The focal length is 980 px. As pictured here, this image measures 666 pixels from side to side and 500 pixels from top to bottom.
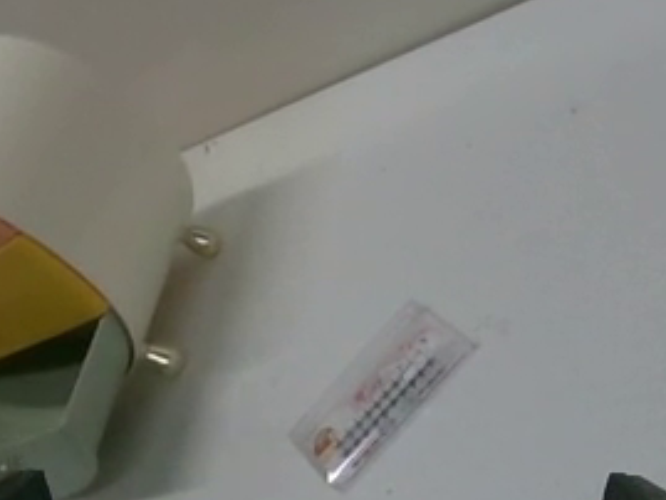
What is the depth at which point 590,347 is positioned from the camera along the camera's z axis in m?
0.504

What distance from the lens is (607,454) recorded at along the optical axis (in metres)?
0.455

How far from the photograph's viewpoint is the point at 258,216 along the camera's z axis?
827 mm

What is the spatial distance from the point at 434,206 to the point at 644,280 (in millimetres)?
196

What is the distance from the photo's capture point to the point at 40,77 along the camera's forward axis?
0.717 m

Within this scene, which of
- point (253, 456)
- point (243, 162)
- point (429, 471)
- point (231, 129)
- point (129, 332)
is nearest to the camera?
point (429, 471)

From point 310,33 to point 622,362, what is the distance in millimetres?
466

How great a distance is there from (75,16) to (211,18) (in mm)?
132

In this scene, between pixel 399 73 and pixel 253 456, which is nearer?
pixel 253 456

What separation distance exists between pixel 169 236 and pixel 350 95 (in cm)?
20.6

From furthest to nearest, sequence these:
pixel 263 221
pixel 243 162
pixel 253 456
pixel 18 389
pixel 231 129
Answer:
pixel 231 129 → pixel 243 162 → pixel 263 221 → pixel 18 389 → pixel 253 456

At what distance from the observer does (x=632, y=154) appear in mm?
577

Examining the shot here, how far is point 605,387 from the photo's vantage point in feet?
1.579

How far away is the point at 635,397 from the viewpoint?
1.530 ft

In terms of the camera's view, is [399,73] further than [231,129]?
No

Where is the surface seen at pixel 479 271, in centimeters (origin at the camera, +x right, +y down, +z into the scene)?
(9.0, 1.4, 60.1)

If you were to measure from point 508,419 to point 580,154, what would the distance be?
18.7cm

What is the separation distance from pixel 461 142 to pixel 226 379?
0.786 feet

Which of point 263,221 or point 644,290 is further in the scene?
point 263,221

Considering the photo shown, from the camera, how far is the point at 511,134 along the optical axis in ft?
2.190

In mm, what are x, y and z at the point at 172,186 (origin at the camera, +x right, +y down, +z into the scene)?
(-126, -48, 779)

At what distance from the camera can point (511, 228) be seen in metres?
0.606

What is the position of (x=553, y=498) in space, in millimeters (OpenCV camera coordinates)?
(107, 120, 458)
